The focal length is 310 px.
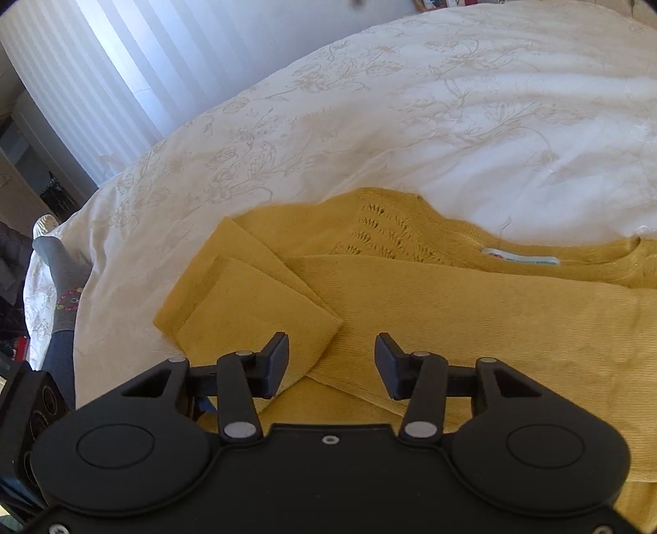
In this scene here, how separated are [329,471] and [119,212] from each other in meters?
0.62

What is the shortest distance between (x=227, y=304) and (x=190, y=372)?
6.31 inches

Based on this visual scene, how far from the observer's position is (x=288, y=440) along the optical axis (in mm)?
54

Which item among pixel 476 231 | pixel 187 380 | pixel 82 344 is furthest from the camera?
pixel 82 344

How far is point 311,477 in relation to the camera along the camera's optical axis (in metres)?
0.04

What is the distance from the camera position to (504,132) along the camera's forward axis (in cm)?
25.3

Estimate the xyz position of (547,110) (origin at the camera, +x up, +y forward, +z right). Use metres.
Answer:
(0.179, 0.246, 0.242)

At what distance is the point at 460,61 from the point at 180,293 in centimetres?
49.8

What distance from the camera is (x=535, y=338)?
0.493 ft

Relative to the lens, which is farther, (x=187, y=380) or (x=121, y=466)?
(x=187, y=380)

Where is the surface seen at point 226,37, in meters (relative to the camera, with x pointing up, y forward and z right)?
(0.959, 0.942, -0.435)

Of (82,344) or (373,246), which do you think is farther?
(82,344)

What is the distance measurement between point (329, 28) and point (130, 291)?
53.81 inches

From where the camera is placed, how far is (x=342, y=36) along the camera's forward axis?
1121mm

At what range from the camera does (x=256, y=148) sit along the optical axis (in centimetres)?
40.5

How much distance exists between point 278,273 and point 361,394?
121 mm

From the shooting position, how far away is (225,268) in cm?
26.9

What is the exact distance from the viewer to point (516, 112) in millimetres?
262

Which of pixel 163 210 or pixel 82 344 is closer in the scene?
pixel 82 344

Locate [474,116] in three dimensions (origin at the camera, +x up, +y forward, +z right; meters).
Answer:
(0.169, 0.282, 0.158)

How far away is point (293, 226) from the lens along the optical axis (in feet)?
0.93

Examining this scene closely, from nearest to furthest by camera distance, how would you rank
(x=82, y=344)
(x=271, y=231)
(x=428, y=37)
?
(x=271, y=231), (x=82, y=344), (x=428, y=37)

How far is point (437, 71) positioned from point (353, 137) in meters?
0.20
